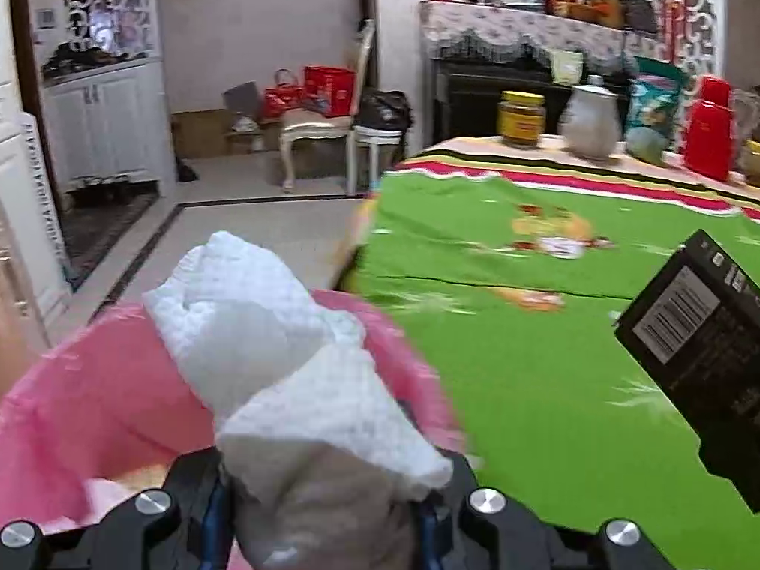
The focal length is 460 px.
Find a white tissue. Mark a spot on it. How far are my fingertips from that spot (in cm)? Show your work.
Where the fingertips would meet: at (318, 422), depth ~ 13.1 cm
White tissue: at (327, 460), depth ~ 7.3 cm
Ahead = object depth - fingertip depth = 7.3 - 13.1 = -5.8 cm
Right of the fingertips ~ 0.2 cm
Down from the fingertips ~ -0.9 cm
Total distance = sqrt(ahead**2 + right**2 + down**2) = sqrt((-5.8)**2 + 0.2**2 + (-0.9)**2) = 5.9 cm
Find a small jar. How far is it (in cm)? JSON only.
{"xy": [523, 111], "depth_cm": 78.3}
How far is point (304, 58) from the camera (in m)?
3.50
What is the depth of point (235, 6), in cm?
328.2
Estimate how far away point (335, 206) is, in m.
2.71
